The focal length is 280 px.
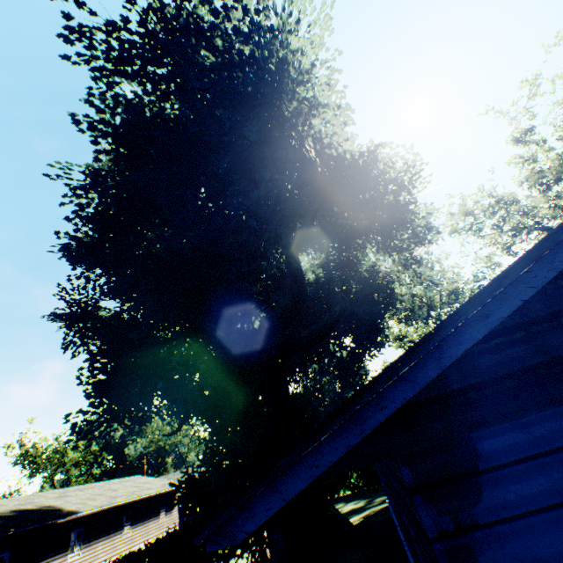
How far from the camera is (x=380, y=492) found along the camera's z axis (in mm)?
21125

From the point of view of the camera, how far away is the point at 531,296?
2.29 metres

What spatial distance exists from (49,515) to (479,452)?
87.1 feet

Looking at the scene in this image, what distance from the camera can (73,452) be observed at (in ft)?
177

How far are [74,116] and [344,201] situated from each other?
13.7m

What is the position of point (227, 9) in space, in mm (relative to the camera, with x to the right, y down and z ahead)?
(-1415, -7122, 7363)

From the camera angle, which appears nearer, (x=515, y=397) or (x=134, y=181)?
(x=515, y=397)

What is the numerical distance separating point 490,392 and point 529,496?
608 mm

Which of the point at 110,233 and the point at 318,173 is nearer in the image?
the point at 318,173

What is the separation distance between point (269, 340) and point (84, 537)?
20.5m

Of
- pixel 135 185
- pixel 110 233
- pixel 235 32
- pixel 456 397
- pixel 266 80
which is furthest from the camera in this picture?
pixel 110 233

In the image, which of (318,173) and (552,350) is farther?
(318,173)

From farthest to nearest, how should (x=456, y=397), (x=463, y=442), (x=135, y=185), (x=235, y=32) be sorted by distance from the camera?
(x=135, y=185) → (x=235, y=32) → (x=456, y=397) → (x=463, y=442)

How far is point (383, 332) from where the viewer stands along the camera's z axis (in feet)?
74.6

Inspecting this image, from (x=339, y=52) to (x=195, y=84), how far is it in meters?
8.31

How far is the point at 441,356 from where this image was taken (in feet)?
5.82

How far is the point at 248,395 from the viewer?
1423 centimetres

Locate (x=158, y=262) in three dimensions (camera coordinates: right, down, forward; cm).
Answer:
(-672, -104, 1541)

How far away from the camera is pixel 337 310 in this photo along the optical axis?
18.2 meters

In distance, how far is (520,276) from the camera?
188 centimetres

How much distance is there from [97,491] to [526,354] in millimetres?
33858

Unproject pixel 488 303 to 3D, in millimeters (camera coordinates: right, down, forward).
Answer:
(1363, 148, 1852)

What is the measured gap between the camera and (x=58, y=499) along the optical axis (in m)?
21.5
